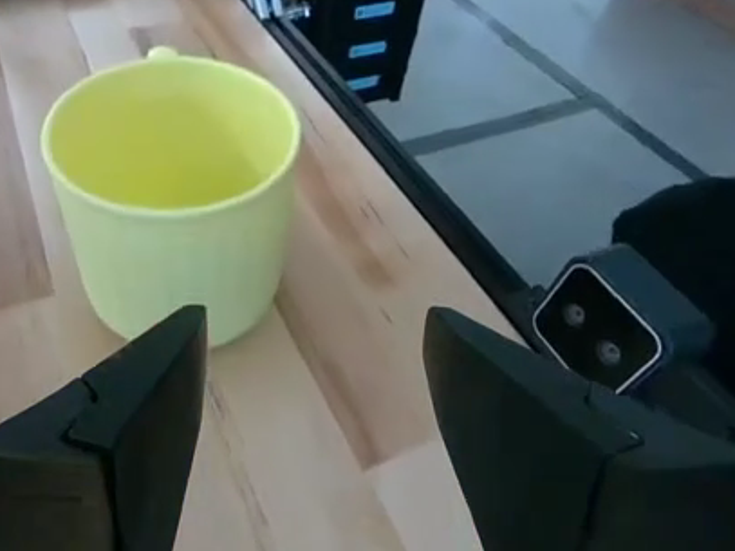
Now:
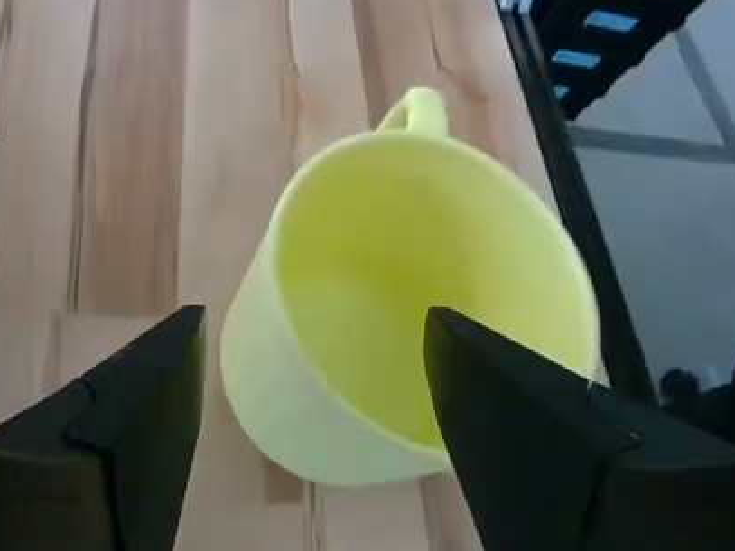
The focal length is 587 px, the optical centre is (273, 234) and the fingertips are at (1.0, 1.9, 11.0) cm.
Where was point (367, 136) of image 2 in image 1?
[112, 71]
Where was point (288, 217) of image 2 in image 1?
[55, 144]
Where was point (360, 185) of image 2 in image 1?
[126, 112]
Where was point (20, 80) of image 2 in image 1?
out of view
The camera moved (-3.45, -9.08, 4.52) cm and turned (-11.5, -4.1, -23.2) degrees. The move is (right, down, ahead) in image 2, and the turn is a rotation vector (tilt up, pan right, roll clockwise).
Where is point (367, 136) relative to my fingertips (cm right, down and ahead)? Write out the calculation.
Same point in image 1: (112, 71)
Lens distortion: small
Corrected for the turn = (112, 71) rotated by (11.5, 4.1, 23.2) degrees = (250, -107)
Parallax in y = -107 - 136 = -243 px
Pixels from centre = -107 - 234 = -341 px
Depth = (focal length × move down - pixels from centre × move ahead) / parallax = (587 × (-9.08) - (-341) × 4.52) / (-243) = (-5329.96 - (-1541.32)) / (-243) = -3788.64 / (-243) = 15.6 cm
Right of the camera = (x - centre x) × depth / focal length = (367 - 273) × 15.6 / 587 = 2.5 cm
Down from the camera = (y - centre y) × depth / focal length = (136 - 234) × 15.6 / 587 = -2.6 cm
Offset = (right, down, depth) - fingertips = (2.5, -2.6, 15.6) - (1.0, 1.9, 11.0) = (1.5, -4.5, 4.6) cm
Between the fingers? no
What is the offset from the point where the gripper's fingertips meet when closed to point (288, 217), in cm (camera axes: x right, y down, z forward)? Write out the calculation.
Same point in image 1: (55, 144)
Lens distortion: small
Corrected for the turn = (55, 144) rotated by (11.5, 4.1, 23.2) degrees = (167, -52)
Parallax in y = -52 - 217 = -269 px
Pixels from centre = -52 - 234 = -286 px
Depth = (focal length × move down - pixels from centre × move ahead) / parallax = (587 × (-9.08) - (-286) × 4.52) / (-269) = (-5329.96 - (-1292.72)) / (-269) = -4037.24 / (-269) = 15.0 cm
Right of the camera = (x - centre x) × depth / focal length = (288 - 273) × 15.0 / 587 = 0.4 cm
Down from the camera = (y - centre y) × depth / focal length = (217 - 234) × 15.0 / 587 = -0.4 cm
Offset = (right, down, depth) - fingertips = (0.4, -0.4, 15.0) - (1.0, 1.9, 11.0) = (-0.6, -2.3, 4.0) cm
Between the fingers? no
